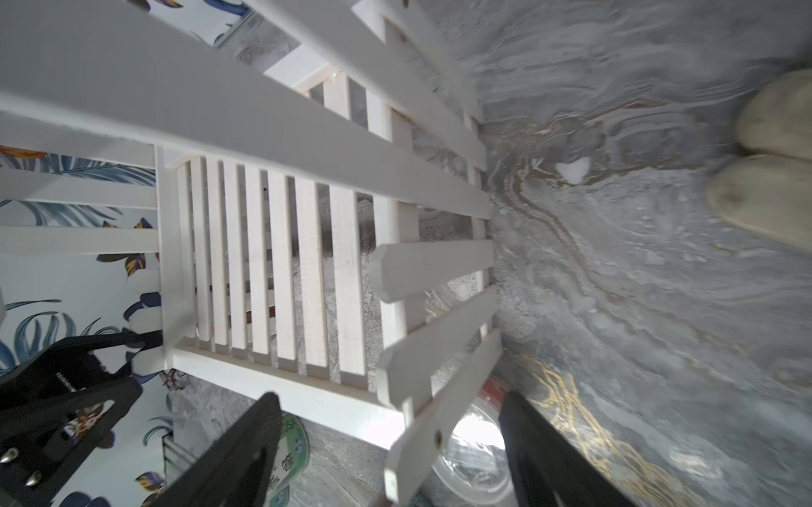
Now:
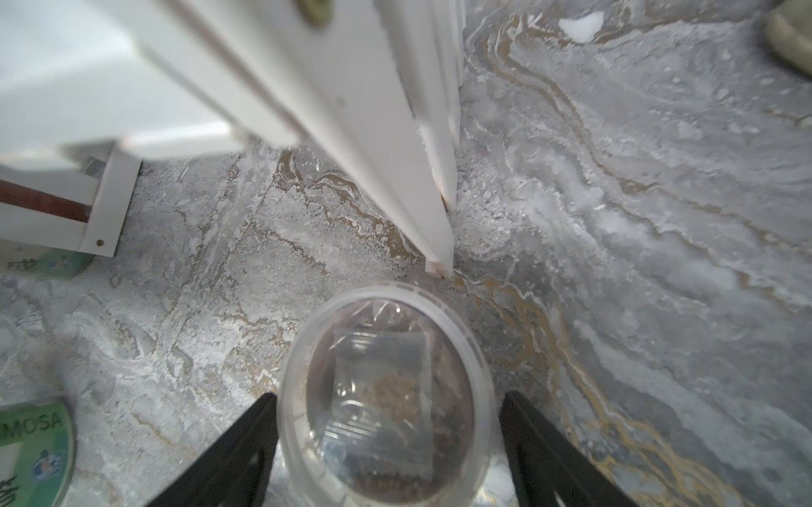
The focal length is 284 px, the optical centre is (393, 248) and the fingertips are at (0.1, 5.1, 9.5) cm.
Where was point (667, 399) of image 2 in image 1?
[639, 430]
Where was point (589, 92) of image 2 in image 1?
[582, 225]
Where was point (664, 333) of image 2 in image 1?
[637, 393]
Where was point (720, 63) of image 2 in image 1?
[679, 204]
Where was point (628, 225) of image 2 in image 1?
[612, 324]
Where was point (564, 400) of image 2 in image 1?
[577, 426]
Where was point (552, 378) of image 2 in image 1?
[569, 414]
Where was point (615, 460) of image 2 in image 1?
[609, 460]
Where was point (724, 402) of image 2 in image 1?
[674, 434]
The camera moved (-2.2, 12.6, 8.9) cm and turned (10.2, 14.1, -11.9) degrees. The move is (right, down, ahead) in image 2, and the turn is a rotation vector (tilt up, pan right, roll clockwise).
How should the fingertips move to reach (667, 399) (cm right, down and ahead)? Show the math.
Same point in image 1: (639, 430)
Lens distortion: small
Without the rotation = (639, 430) rotated by (-10.2, -14.1, 11.9) degrees = (517, 516)
Shift in x = 517 - 667 = -150 px
Pixels from centre = 517 - 393 = 124 px
Depth = (focal length * move right - pixels from centre * move ahead) / shift = (284 * (-2.2) - 124 * 8.9) / (-150) = (-624.8 - 1103.6) / (-150) = -1728.4 / (-150) = 11.5 cm
Right of the camera ≈ 11.1 cm
Down from the camera ≈ 5.7 cm
Offset = (right, down, depth) - fingertips = (11.1, 5.7, 11.5) - (0.1, 5.1, 9.5) = (11.0, 0.6, 2.0) cm
Between the fingers? no
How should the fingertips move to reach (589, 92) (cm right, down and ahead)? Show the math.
Same point in image 1: (582, 225)
Lens distortion: small
Without the rotation = (582, 225) rotated by (-10.2, -14.1, 11.9) degrees = (491, 304)
Shift in y = 304 - 92 = 212 px
Pixels from centre = 304 - 248 = 56 px
Depth = (focal length * move down - pixels from centre * move ahead) / shift = (284 * 12.6 - 56 * 8.9) / 212 = (3578.4 - 498.4) / 212 = 3080 / 212 = 14.5 cm
Right of the camera ≈ 10.1 cm
Down from the camera ≈ -7.4 cm
Offset = (right, down, depth) - fingertips = (10.1, -7.4, 14.5) - (0.1, 5.1, 9.5) = (10.0, -12.5, 5.0) cm
Between the fingers? no
